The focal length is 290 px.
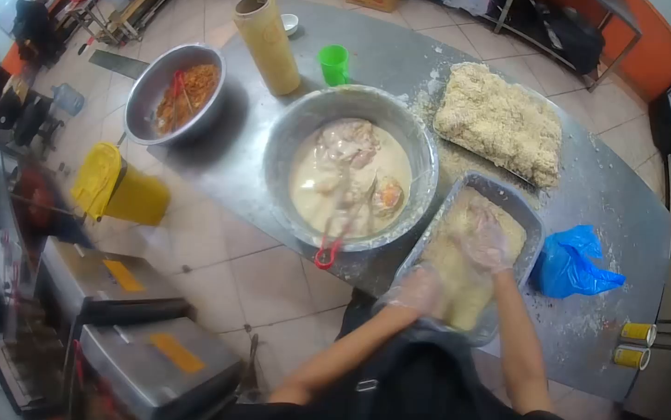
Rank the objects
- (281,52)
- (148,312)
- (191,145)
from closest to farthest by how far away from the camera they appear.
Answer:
(281,52)
(191,145)
(148,312)

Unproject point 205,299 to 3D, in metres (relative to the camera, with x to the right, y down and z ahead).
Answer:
(-0.727, 0.513, 1.433)

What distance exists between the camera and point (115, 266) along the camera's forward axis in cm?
104.1

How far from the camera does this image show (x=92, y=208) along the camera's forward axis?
1101mm

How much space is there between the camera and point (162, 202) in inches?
63.48

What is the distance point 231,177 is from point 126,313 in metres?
0.75

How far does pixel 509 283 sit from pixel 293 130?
58.4 centimetres

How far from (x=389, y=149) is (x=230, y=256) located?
47.07 inches

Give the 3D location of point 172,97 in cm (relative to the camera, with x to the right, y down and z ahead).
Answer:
(-56.5, -38.5, 81.3)

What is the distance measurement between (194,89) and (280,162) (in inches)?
17.69

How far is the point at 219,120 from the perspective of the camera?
767 millimetres

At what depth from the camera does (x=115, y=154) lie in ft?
3.98

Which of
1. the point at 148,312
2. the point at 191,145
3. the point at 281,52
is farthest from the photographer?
the point at 148,312

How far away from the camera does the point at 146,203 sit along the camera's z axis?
1.56 metres

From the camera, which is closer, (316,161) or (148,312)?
(316,161)

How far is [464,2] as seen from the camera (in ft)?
5.18

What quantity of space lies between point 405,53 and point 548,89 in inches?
80.82

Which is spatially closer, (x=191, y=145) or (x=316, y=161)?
(x=316, y=161)

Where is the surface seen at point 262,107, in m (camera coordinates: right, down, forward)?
(-0.216, -0.304, 0.790)

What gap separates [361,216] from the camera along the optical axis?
63.5 cm

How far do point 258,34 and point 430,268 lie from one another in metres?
0.61

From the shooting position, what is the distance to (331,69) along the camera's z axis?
68.2cm
